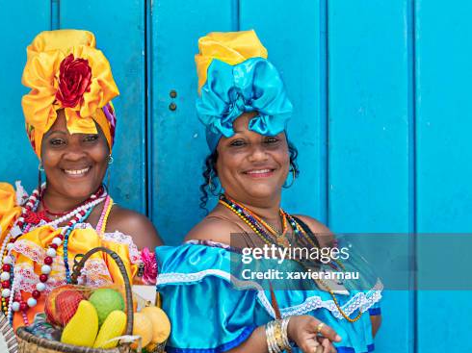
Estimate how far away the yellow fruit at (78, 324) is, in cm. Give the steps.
Opposite edges: (82, 300), (82, 346)
Real span ≈ 12.5 cm
Apparent span = 346 - 300 = 46 px
Focal length ≈ 880 px
Distance = focal length * real span / apparent span = 880 * 12.5 / 46 = 239.1 cm
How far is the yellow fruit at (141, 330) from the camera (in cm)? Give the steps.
Opposite edges: (143, 313), (142, 348)
Real span ≈ 9.8 cm
Apparent span = sqrt((143 - 142)^2 + (348 - 313)^2) = 35 px
Distance = focal length * real span / apparent span = 880 * 9.8 / 35 = 246.4 cm
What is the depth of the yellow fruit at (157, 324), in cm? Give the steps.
Opposite edges: (151, 306), (163, 342)
Real span ≈ 11.1 cm
Apparent span = sqrt((163 - 151)^2 + (342 - 306)^2) = 38 px
Distance = focal length * real span / apparent span = 880 * 11.1 / 38 = 257.1 cm
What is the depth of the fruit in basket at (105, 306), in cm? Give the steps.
Opposite edges: (94, 290), (106, 318)
Real span ≈ 8.4 cm
Apparent span = sqrt((106 - 94)^2 + (318 - 290)^2) = 30 px
Distance = focal length * real span / apparent span = 880 * 8.4 / 30 = 246.4 cm
